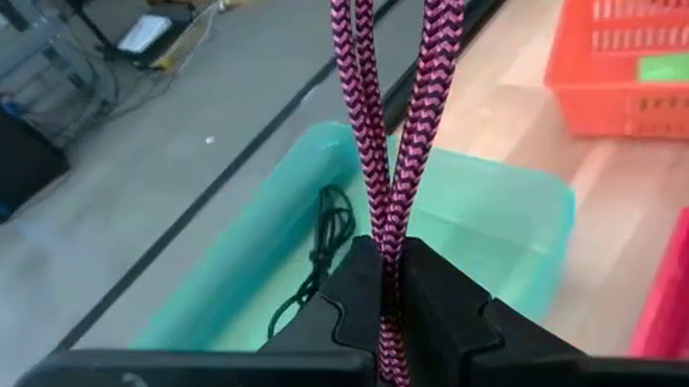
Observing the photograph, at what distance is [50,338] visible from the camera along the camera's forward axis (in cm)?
162.1

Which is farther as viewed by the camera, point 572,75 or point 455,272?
point 572,75

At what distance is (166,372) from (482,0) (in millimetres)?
489

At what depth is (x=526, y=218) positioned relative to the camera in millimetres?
275

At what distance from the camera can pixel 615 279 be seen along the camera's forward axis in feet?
0.860

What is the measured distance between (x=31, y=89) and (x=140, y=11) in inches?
36.57

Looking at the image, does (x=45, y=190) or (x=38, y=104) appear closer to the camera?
(x=45, y=190)

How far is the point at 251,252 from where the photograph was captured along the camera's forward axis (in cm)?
32.1

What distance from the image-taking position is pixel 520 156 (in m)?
0.336

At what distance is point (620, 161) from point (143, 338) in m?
0.327

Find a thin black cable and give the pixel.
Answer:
(327, 238)

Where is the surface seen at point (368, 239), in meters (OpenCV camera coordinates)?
(0.005, 0.010, 0.102)

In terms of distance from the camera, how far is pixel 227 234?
12.06 inches

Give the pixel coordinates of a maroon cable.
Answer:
(388, 76)

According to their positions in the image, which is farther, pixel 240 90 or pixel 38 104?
pixel 38 104

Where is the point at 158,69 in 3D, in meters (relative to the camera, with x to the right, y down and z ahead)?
(-1.142, -0.761, 2.737)

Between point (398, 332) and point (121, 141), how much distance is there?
2560 millimetres

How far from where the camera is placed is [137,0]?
3378 millimetres

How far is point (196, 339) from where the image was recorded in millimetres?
303
